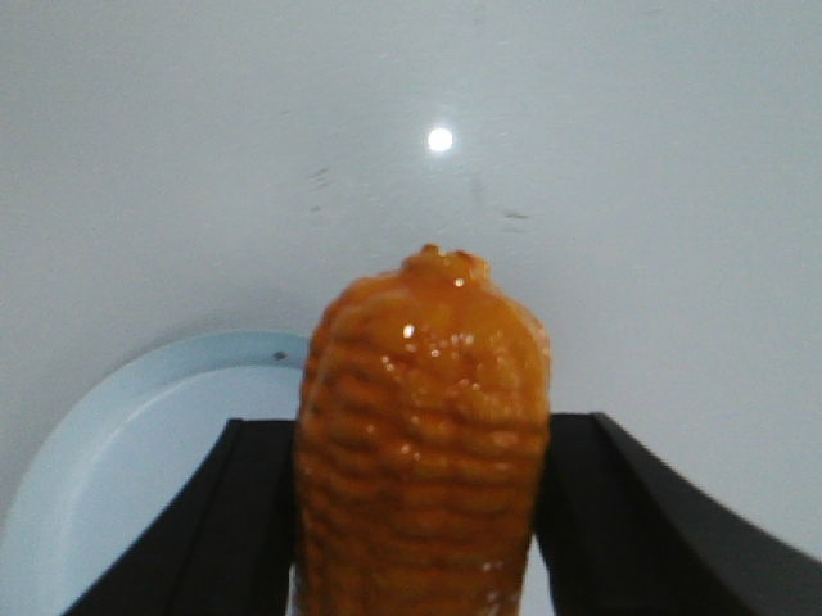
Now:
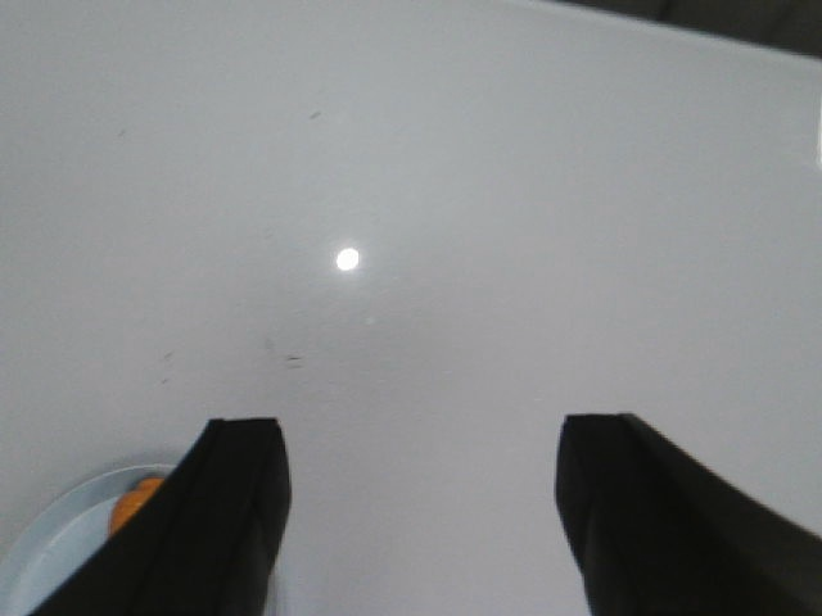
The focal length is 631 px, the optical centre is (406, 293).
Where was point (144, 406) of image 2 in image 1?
[274, 243]
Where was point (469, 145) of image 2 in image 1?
out of view
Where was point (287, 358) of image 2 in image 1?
[500, 215]
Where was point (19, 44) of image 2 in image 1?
out of view
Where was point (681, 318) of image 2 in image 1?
out of view
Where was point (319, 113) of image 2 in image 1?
out of view
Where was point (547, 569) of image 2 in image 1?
out of view
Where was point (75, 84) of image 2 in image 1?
out of view
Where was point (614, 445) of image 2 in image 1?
on the gripper
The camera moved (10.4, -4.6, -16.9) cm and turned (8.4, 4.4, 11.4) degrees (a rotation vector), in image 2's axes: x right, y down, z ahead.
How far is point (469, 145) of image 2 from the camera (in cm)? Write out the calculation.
Same point in image 1: out of view, so can't triangulate
Depth by eye ~ 53.5 cm
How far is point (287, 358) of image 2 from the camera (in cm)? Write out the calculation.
Same point in image 1: (500, 215)
Lens distortion: small
With the camera's turn undone = (500, 215) rotated by (-8.4, -4.4, -11.4) degrees = (443, 296)
Shift in x = 443 - 287 = 156 px
Pixels from centre = 443 - 406 = 37 px
Depth = (focal length * move right - pixels from centre * move ahead) / shift = (631 * 10.4 - 37 * (-16.9)) / 156 = (6562.4 - (-625.3)) / 156 = 7187.7 / 156 = 46.1 cm
